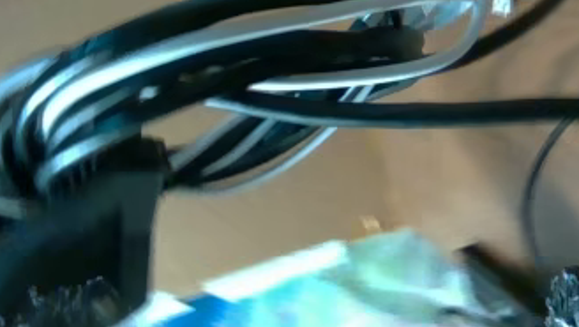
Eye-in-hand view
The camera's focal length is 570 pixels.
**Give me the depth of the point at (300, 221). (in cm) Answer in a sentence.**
The point at (300, 221) appears at a camera distance of 97.4 cm.

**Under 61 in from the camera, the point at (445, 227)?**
yes

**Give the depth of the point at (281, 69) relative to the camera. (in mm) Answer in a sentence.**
The range from the camera to the point at (281, 69) is 138 mm.

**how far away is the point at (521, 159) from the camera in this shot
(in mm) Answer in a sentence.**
In camera coordinates, the point at (521, 159) has a depth of 429 mm.

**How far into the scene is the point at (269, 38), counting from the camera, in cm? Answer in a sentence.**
The point at (269, 38) appears at a camera distance of 13.5 cm.

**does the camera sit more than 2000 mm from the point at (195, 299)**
no

